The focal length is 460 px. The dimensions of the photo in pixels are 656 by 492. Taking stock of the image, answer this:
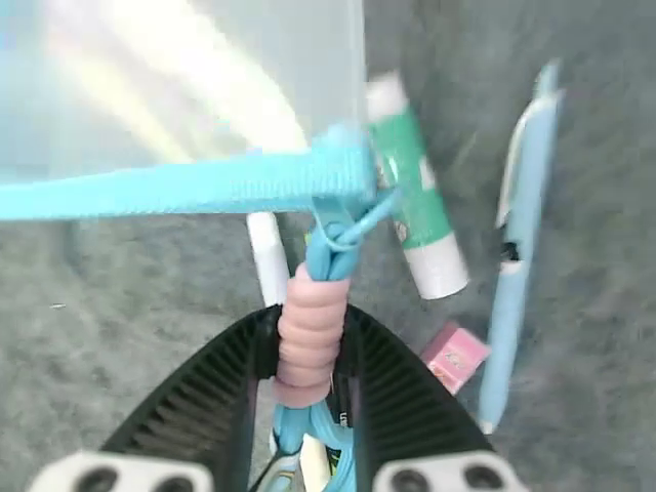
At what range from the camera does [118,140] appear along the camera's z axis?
177 mm

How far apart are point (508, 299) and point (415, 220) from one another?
52 mm

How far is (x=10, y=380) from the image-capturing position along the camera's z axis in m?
0.197

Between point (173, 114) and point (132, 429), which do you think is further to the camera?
point (173, 114)

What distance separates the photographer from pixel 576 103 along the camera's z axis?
181 mm

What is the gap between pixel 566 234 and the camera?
0.621 feet

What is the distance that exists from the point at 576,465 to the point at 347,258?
0.169m

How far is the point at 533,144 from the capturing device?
17.7cm

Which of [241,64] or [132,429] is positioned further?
[241,64]

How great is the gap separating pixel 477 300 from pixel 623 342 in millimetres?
66

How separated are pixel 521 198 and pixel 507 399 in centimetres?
8.7

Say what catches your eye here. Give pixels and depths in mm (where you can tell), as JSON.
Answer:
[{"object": "white stick", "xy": [268, 256], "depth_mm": 182}, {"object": "grey mat", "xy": [124, 297], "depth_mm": 192}, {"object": "blue cord", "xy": [330, 252]}, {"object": "pouch", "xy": [183, 93], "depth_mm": 174}, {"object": "small pink eraser", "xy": [455, 357], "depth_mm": 184}, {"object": "green glue stick", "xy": [410, 194], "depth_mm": 169}]

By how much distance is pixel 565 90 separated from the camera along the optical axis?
0.180 meters

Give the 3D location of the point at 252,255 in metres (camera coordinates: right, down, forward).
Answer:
(-0.035, 0.004, 0.191)

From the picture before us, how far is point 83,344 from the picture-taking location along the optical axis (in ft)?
0.640

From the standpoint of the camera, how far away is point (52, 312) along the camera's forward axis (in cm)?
19.2

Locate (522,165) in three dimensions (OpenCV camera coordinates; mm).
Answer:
(72, -32, 181)

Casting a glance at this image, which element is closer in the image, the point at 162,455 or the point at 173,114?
the point at 162,455
